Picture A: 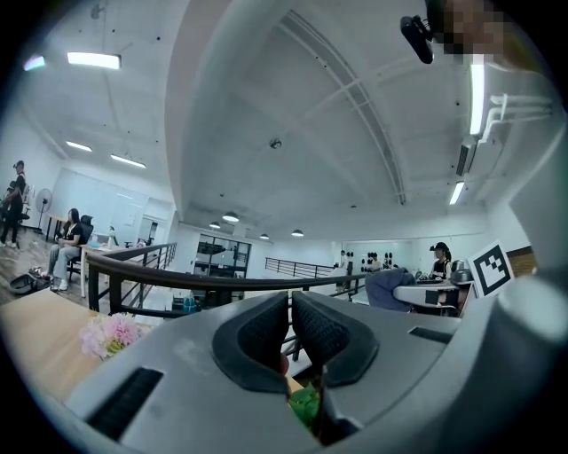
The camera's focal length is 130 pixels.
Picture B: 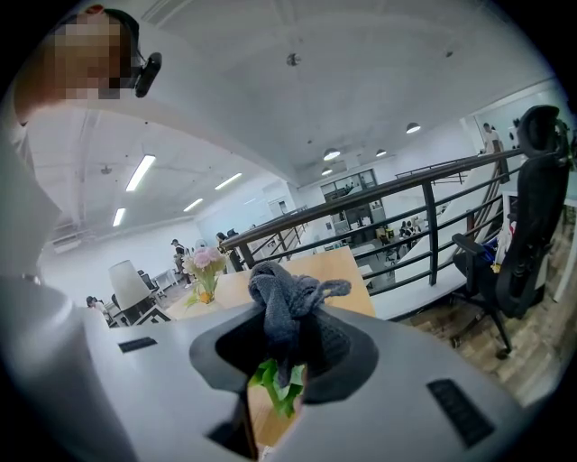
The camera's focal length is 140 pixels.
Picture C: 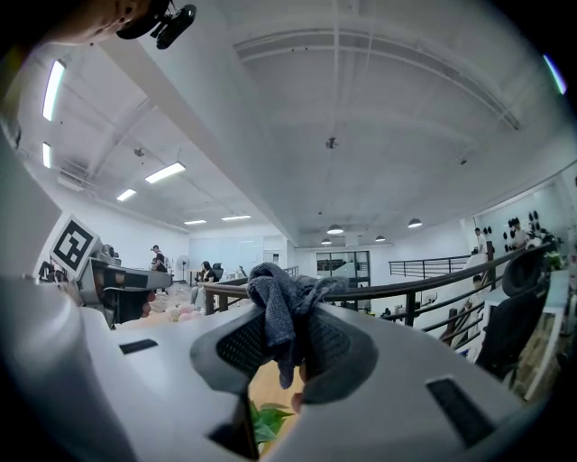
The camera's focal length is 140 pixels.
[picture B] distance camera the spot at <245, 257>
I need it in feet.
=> 3.4 ft.
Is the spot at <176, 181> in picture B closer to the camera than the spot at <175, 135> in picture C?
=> No.
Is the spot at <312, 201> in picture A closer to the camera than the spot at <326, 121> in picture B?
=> No.
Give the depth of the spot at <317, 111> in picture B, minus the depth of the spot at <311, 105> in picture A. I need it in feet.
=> 3.7 ft.
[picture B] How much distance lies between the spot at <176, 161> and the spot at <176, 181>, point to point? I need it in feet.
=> 3.4 ft.
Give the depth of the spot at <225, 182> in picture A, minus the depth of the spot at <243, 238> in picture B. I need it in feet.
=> 9.9 ft.
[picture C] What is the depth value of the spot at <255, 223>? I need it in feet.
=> 18.6 ft.
